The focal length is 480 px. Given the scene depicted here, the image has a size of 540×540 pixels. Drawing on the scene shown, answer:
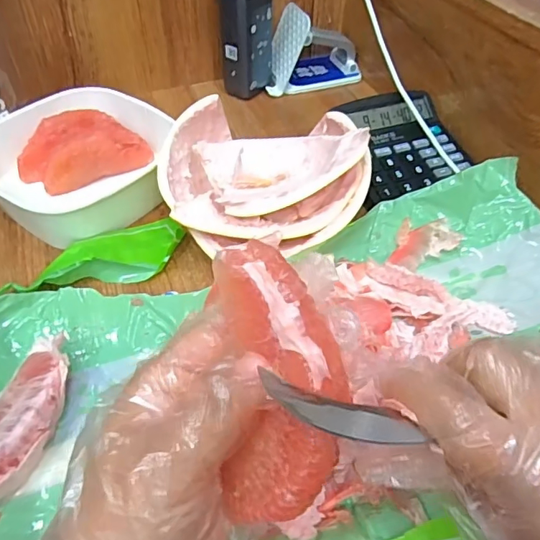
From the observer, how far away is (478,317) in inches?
14.24

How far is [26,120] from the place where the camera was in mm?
474

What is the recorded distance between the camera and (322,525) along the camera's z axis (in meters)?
0.255

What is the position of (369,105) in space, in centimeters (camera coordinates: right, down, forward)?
(10.4, -17.1, 50.2)

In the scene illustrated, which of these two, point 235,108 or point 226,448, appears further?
point 235,108

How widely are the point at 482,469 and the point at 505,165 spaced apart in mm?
315

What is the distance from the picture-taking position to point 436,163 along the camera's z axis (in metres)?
0.470

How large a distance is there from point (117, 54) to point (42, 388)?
423 millimetres

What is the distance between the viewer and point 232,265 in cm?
18.7

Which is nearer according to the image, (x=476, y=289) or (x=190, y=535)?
(x=190, y=535)

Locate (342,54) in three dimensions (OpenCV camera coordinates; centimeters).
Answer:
(9.5, -28.1, 63.0)

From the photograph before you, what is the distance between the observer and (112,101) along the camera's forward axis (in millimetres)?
494

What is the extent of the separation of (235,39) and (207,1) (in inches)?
2.53

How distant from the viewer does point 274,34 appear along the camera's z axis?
60.7 centimetres

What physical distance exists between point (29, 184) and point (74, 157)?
6.8cm

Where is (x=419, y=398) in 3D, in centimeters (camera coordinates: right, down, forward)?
(5.4, 4.6, 17.3)

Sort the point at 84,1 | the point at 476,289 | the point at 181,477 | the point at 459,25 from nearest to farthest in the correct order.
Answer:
1. the point at 181,477
2. the point at 476,289
3. the point at 459,25
4. the point at 84,1

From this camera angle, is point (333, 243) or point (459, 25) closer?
point (333, 243)

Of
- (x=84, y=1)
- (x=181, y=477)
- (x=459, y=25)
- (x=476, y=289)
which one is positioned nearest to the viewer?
(x=181, y=477)

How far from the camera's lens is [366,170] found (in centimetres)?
39.6

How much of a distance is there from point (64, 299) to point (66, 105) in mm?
238

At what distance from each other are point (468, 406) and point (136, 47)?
551 mm

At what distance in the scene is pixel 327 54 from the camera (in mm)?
648
